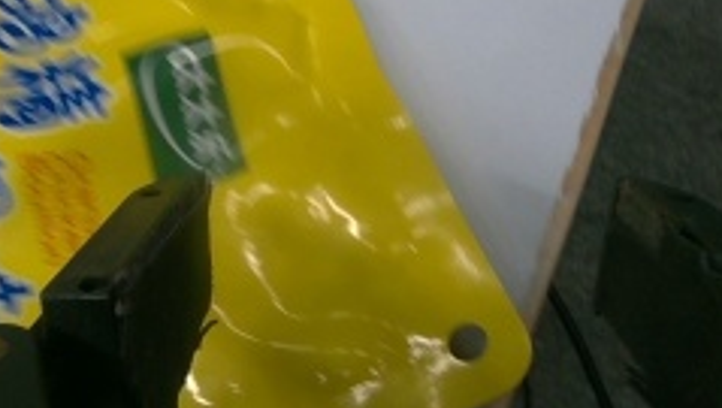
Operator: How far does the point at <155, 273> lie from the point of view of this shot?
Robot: Estimated at 76 millimetres.
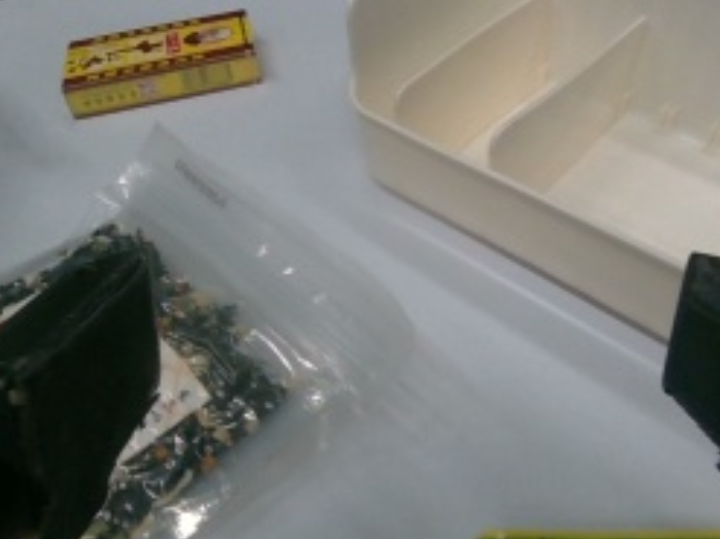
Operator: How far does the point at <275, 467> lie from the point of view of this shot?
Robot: Estimated at 232 millimetres.
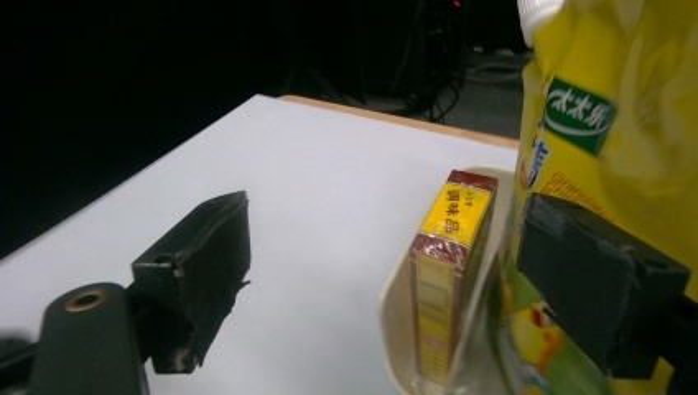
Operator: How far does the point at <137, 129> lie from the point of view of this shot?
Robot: Estimated at 1000 millimetres.
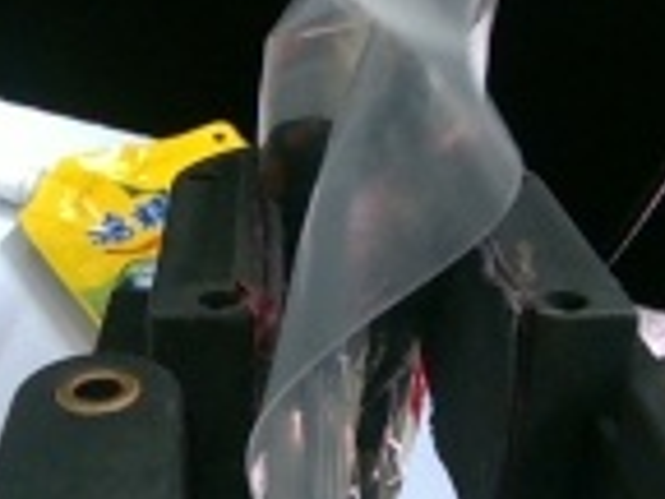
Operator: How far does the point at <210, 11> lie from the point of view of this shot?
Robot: Estimated at 954 millimetres.
